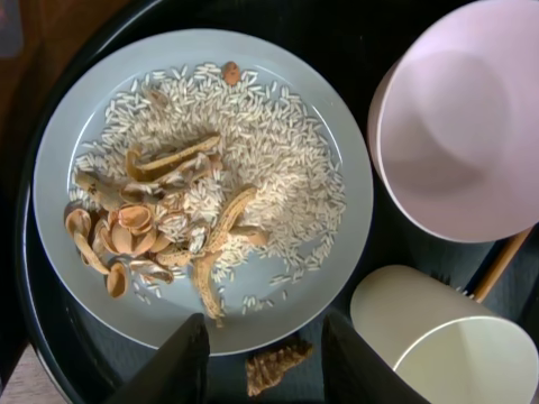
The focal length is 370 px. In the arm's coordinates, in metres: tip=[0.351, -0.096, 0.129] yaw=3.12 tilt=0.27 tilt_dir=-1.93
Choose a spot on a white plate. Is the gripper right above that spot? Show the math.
White plate: pixel (295, 305)
Spot straight below the gripper: (247, 220)
Error right in the image ≈ 0.032 m
Error up in the image ≈ -0.062 m
Image right, in the arm's axes = (cos(yaw), sin(yaw)) = (cos(3.12), sin(3.12)) = (-1.000, 0.022)
Image up, in the arm's axes = (-sin(yaw), cos(yaw)) = (-0.022, -1.000)
Move = error right * image right + error up * image up = 0.032 * (-1.000, 0.022) + (-0.062) * (-0.022, -1.000) = (-0.031, 0.063) m
Target = tip + move = (0.351, -0.096) + (-0.031, 0.063) = (0.320, -0.033) m
Distance to move = sqrt((-0.031)^2 + 0.063^2) = 0.070 m
Lined up (within 0.02 m)? 0.070 >= 0.02, so no
